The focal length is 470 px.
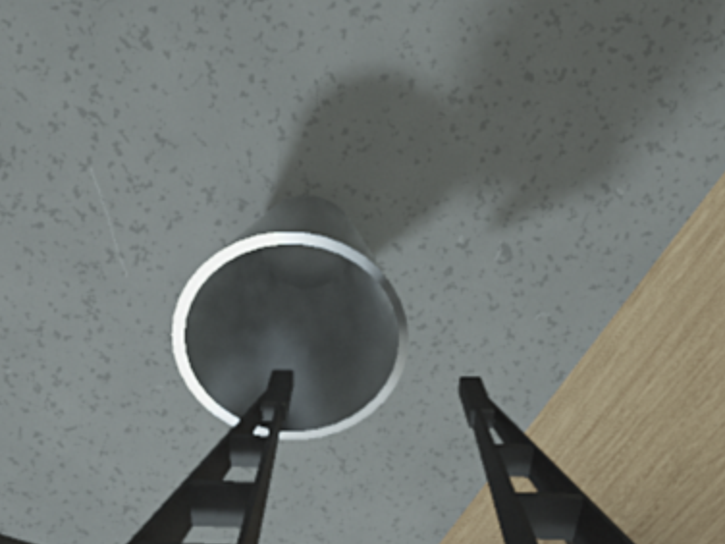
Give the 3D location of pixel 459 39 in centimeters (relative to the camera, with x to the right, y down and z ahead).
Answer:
(4.4, -10.5, 20.9)

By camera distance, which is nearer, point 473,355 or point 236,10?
point 236,10

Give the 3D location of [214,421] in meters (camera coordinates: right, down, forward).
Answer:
(-0.087, 0.087, 0.278)

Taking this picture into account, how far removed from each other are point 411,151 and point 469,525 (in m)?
1.274

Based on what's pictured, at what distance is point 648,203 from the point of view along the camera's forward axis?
245 mm

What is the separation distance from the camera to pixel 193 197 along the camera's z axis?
228 millimetres

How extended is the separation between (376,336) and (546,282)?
126mm

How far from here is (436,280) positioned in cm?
25.3

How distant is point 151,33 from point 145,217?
0.276ft

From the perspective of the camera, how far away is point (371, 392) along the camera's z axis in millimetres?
162

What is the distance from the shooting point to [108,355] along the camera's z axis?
25.7 cm

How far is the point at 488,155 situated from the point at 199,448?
234 millimetres

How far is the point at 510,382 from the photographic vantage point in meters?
0.281

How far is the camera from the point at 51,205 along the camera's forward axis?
0.225m

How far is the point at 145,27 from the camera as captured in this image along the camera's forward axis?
19.9 cm
